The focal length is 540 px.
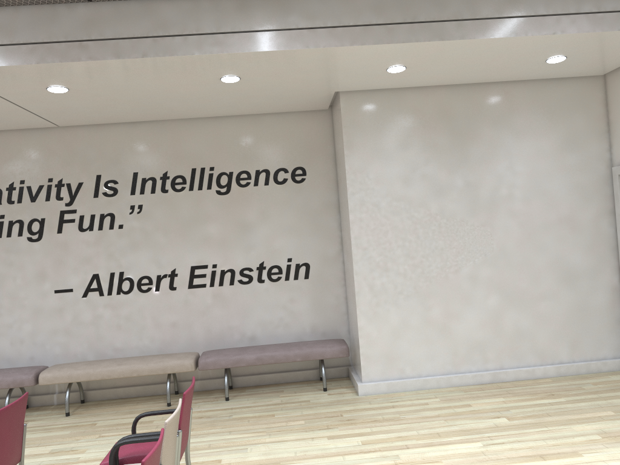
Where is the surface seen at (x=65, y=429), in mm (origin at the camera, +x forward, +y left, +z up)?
(5788, 2634, -2119)

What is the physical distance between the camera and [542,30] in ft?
15.7

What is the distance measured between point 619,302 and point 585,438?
8.18 ft

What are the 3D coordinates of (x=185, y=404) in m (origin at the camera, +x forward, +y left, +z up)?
(3.67, 0.85, -1.18)

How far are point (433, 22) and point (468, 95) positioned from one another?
5.73 ft

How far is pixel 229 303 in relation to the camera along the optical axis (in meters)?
6.97

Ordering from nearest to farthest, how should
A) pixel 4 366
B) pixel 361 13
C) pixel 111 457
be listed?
1. pixel 111 457
2. pixel 361 13
3. pixel 4 366

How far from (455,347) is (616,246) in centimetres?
229

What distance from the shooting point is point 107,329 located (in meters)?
6.87

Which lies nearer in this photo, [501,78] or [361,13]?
[361,13]

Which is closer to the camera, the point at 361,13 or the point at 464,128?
the point at 361,13

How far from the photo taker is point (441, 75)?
5847 mm

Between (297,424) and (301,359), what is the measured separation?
113 cm

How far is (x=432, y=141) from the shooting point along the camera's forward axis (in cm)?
628

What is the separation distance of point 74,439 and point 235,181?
136 inches

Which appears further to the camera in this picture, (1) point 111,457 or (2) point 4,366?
(2) point 4,366

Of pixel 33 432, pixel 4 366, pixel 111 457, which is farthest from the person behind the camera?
pixel 4 366

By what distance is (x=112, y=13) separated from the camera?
180 inches

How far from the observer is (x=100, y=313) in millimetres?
6868

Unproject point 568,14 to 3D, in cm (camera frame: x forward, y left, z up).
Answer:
(485, -234, 197)

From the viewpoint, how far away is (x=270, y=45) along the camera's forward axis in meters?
4.64

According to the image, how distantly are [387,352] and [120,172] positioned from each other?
4027 millimetres

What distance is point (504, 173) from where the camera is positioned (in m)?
6.33
